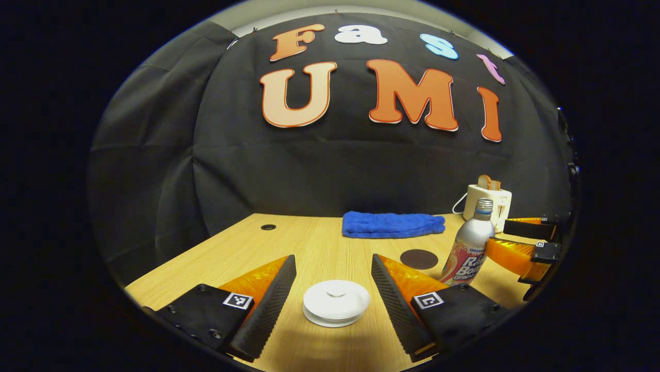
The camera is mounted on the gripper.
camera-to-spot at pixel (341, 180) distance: 625 mm
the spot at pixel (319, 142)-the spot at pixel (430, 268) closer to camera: the spot at pixel (430, 268)
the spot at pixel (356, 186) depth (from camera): 625 mm
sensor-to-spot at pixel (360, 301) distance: 161 mm
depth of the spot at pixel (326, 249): 430 mm
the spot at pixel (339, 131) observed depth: 569 mm
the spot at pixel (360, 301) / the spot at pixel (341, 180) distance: 506 mm
